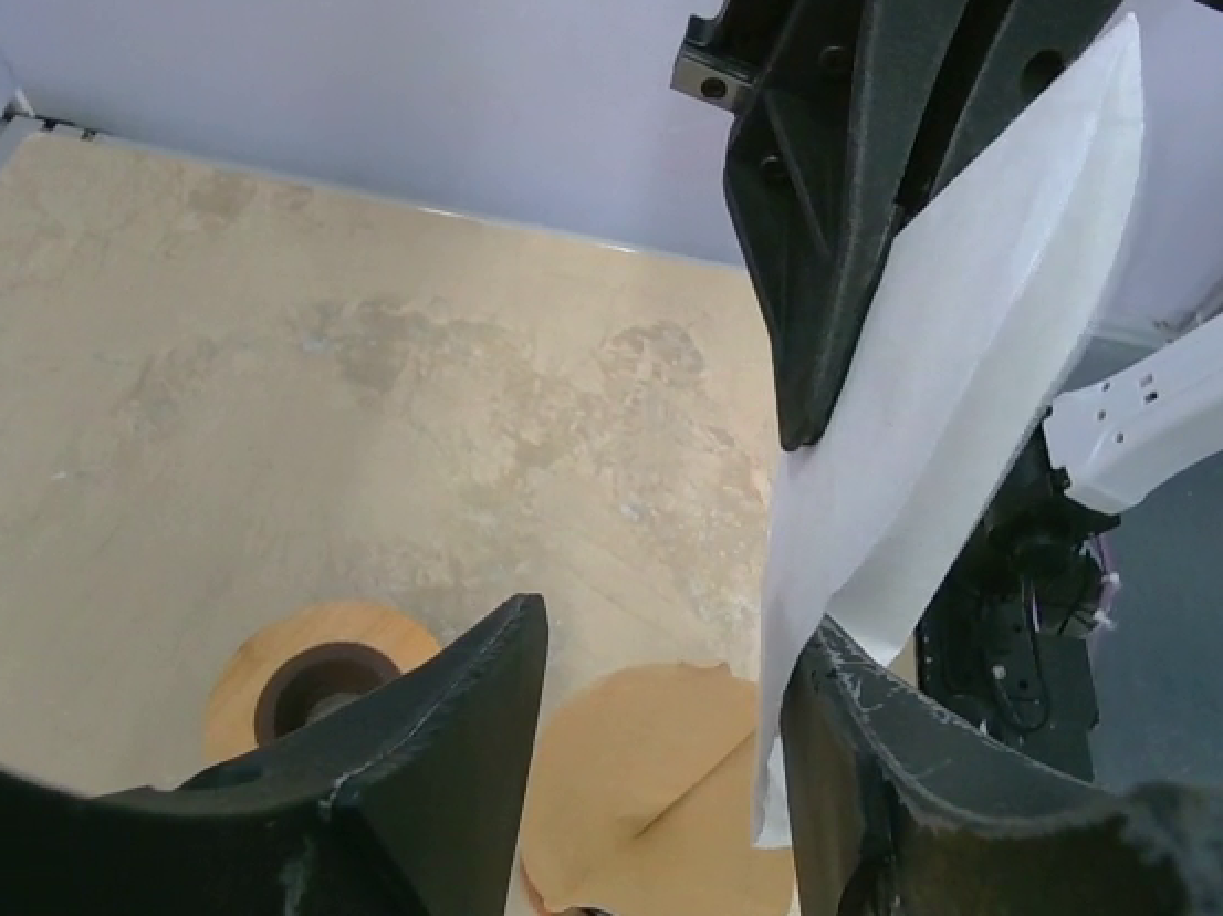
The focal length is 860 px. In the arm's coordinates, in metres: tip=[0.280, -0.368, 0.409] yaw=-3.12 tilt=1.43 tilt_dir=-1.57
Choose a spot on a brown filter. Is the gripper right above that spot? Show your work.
Brown filter: at (635, 830)
Where the gripper would land: (587, 822)
Offset right in the image ≈ 0.016 m
Offset up in the image ≈ -0.002 m
Image right, in the arm's axes = (cos(yaw), sin(yaw)) = (cos(-3.12), sin(-3.12)) = (-1.000, -0.022)
Image up, in the arm's axes = (-sin(yaw), cos(yaw)) = (0.022, -1.000)
Move = offset right · image right + offset up · image up = 0.016 · (-1.000, -0.022) + (-0.002) · (0.022, -1.000) = (-0.016, 0.002) m
New position = tip + move = (0.280, -0.368) + (-0.016, 0.002) = (0.264, -0.366) m
Distance to move = √((-0.016)² + 0.002²) = 0.016 m
Lined up (within 0.02 m)? 0.016 < 0.02, so yes
